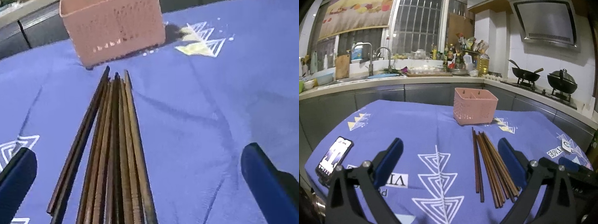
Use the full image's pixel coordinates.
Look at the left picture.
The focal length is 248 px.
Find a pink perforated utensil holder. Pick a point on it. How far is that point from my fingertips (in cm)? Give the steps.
Where the fingertips would meet: pixel (139, 148), depth ≈ 12.9 cm
Pink perforated utensil holder: pixel (114, 24), depth ≈ 39.5 cm
Ahead = object depth - fingertip depth = 39.5 - 12.9 = 26.6 cm
Right of the fingertips ≈ -3.8 cm
Down from the fingertips ≈ -12.7 cm
Straight-line distance = √(ahead² + right² + down²) = √(26.6² + (-3.8)² + (-12.7)²) = 29.7 cm
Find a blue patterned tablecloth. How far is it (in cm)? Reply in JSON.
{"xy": [257, 66], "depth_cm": 30.0}
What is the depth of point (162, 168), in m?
0.224
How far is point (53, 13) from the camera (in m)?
0.838
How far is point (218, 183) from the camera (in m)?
0.192
